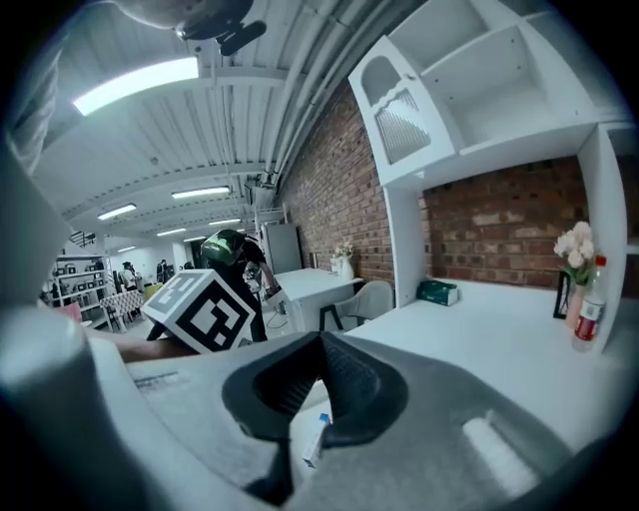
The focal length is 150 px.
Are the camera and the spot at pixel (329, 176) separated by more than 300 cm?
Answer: No
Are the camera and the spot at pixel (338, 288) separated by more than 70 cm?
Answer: Yes
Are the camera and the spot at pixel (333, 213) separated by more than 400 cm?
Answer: No
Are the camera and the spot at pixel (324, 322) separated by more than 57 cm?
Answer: Yes
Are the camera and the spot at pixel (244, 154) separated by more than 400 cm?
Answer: No
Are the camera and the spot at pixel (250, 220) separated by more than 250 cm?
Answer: Yes
